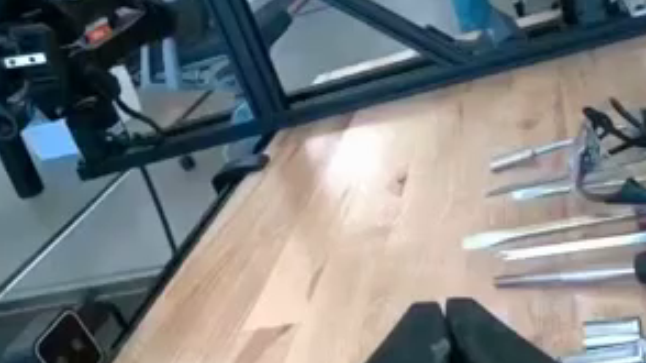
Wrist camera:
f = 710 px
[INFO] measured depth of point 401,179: 556 millimetres
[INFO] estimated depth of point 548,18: 758 millimetres
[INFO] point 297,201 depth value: 592 millimetres
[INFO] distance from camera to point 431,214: 488 millimetres
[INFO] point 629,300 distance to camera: 340 millimetres
